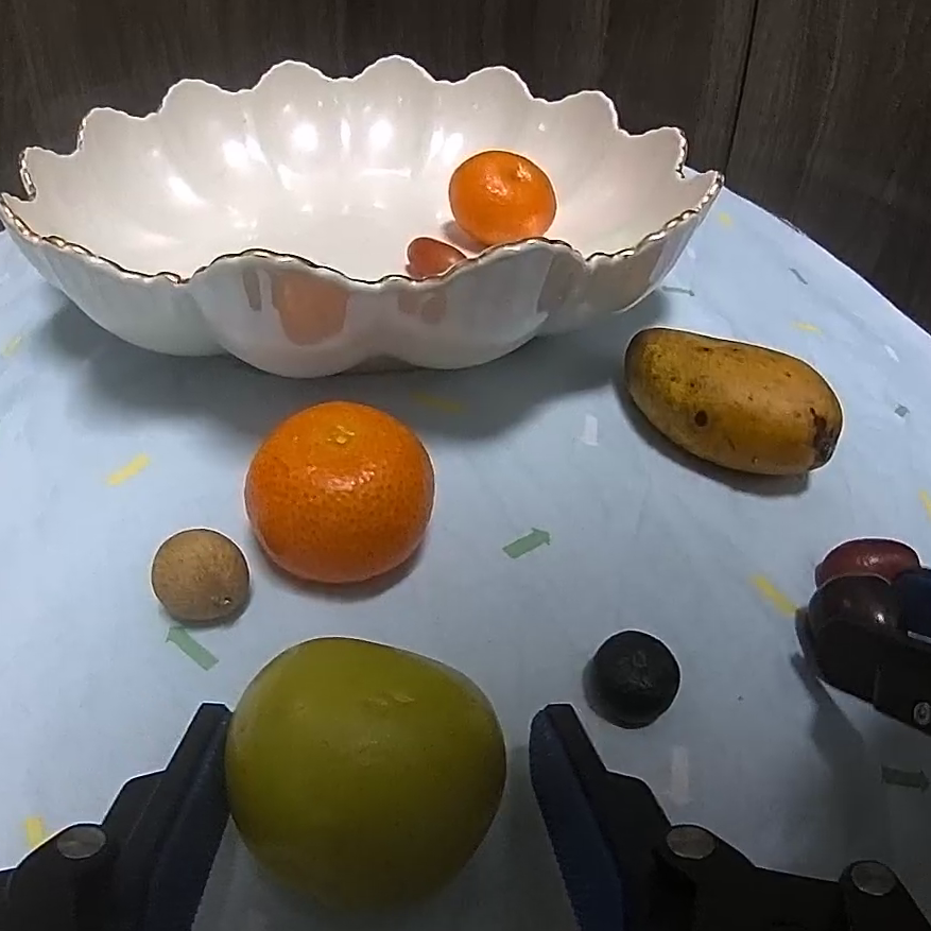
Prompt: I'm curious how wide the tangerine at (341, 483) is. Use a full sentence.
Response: The tangerine at (341, 483) is approximately 44mm in width.

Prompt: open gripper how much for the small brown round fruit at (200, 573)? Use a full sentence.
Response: Edge to edge, the small brown round fruit at (200, 573) spans 23mm.

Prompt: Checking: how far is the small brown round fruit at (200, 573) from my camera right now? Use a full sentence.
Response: The small brown round fruit at (200, 573) lies at roughly 142mm from the camera.

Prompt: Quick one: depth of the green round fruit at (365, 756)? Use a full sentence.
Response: The range from the camera to the green round fruit at (365, 756) is 89mm.

